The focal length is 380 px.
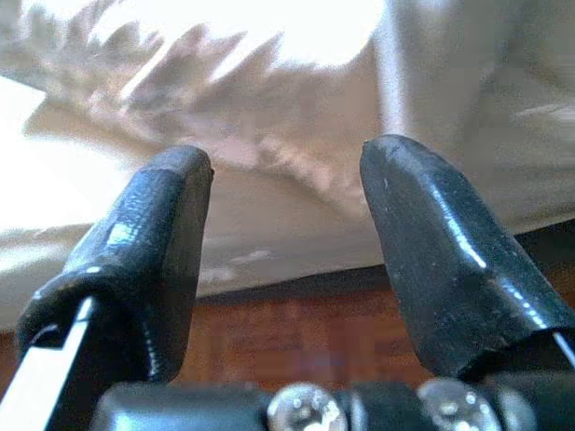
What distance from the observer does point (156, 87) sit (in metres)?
0.251

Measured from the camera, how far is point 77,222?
1.072 ft

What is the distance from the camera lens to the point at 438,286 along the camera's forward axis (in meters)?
0.063

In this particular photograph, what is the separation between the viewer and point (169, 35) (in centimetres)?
22.3

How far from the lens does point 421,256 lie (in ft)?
0.219

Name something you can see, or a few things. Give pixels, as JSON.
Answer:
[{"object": "floor", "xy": [294, 333]}]

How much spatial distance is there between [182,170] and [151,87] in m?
0.209

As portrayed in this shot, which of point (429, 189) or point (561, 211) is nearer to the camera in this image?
point (429, 189)

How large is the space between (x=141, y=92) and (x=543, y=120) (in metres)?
0.290

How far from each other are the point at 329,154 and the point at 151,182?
0.504ft

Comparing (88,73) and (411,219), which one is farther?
(88,73)

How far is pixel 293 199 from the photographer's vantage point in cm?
29.0

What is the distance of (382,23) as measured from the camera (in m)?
0.171

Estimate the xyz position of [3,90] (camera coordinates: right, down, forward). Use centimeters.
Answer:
(-29.7, -13.0, 38.3)

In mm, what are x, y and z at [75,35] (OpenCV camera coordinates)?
(-153, -130, 265)

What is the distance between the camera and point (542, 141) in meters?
0.273

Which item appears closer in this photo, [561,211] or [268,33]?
[268,33]

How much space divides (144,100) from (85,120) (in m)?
0.125
